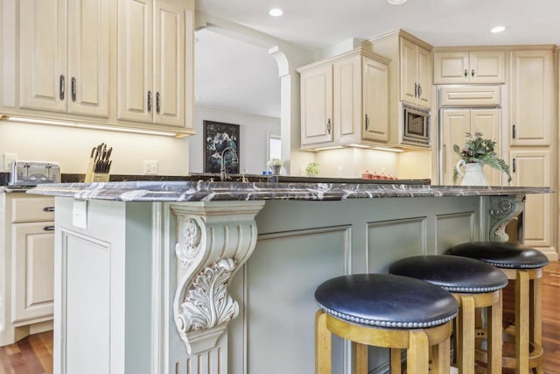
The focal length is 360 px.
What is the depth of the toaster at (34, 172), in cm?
225.2
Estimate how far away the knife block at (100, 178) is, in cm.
174.5
